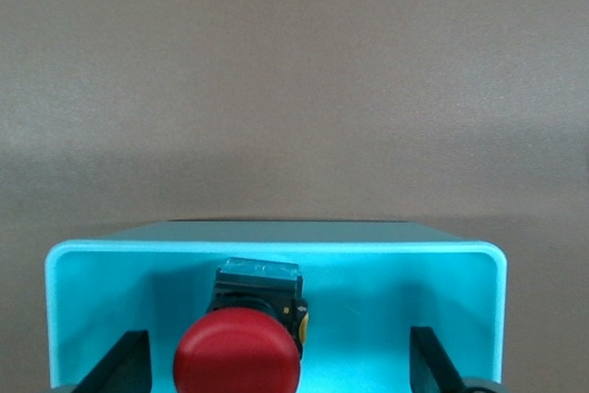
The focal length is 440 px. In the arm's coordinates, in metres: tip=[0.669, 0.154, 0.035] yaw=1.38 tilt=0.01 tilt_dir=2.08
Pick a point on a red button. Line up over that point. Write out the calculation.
Red button: at (236, 357)
Going straight down, the gripper lands at: (282, 338)
Offset right in the picture ~ -0.013 m
Offset up in the picture ~ 0.005 m, ignoring height (the point only appears below the landing spot because of the viewpoint)
Picture right, in the arm's axes = (cos(yaw), sin(yaw)) = (cos(1.38), sin(1.38)) = (0.190, 0.982)
Picture up, in the arm's axes = (-sin(yaw), cos(yaw)) = (-0.982, 0.190)
Move = offset right * picture right + offset up * picture up = -0.013 * (0.190, 0.982) + 0.005 * (-0.982, 0.190) = (-0.007, -0.012) m
New position = tip + move = (0.669, 0.154) + (-0.007, -0.012) = (0.662, 0.142) m
Distance to move = sqrt((-0.007)**2 + (-0.012)**2) = 0.014 m
Already lined up (within 0.02 m)? 0.014 < 0.02, so yes
